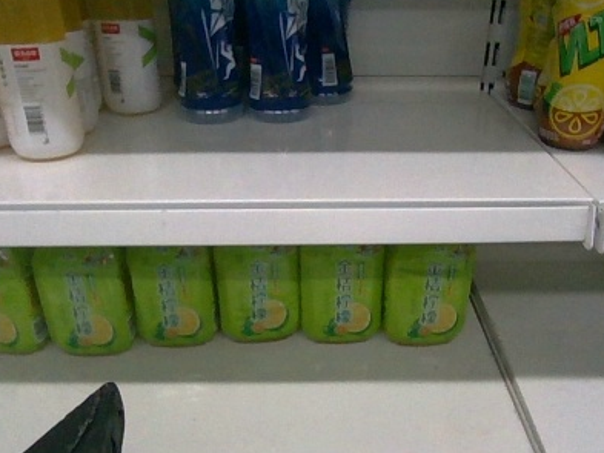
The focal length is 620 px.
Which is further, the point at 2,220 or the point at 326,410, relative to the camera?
the point at 326,410

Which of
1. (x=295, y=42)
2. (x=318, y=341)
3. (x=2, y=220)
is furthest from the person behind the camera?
(x=318, y=341)

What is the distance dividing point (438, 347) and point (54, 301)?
44.7cm

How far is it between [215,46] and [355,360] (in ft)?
1.247

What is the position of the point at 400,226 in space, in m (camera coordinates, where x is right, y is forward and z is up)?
(0.078, 0.490, 0.000)

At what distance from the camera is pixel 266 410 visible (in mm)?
649

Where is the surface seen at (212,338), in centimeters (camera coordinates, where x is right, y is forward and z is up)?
(-10.9, 74.6, -13.7)

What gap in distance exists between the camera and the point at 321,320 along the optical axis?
2.365 ft

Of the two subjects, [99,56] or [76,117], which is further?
[99,56]

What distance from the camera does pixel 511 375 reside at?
68.7 cm

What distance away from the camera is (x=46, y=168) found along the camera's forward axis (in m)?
0.553

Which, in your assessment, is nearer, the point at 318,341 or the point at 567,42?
the point at 567,42

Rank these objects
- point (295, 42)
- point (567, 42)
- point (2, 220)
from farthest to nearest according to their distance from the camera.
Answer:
1. point (295, 42)
2. point (567, 42)
3. point (2, 220)

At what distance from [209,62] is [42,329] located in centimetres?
36.6

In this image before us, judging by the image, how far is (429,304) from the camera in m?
0.702

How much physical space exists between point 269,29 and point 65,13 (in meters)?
0.193

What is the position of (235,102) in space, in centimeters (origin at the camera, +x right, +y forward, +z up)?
(-7.2, 67.1, 13.3)

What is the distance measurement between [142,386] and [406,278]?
1.044 ft

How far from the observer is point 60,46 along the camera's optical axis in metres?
0.538

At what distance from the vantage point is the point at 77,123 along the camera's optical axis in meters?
0.572

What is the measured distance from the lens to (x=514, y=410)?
643mm

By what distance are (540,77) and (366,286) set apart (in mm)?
294

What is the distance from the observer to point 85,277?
669 mm
